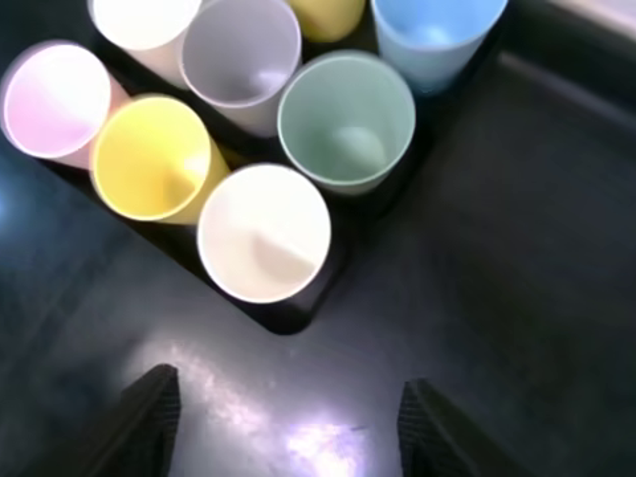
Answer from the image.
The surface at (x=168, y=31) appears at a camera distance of 26.7 centimetres.
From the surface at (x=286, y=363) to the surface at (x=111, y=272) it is 15.7 centimetres.
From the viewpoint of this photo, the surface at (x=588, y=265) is 31.4 centimetres away.
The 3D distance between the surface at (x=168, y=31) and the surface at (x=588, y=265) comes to 32.2 centimetres.
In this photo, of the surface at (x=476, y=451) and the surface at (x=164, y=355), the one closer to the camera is the surface at (x=476, y=451).
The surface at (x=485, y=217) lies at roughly 32.1 centimetres from the camera.
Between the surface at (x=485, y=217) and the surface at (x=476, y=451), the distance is 27.5 centimetres.
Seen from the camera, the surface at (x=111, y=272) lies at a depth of 33.6 centimetres.
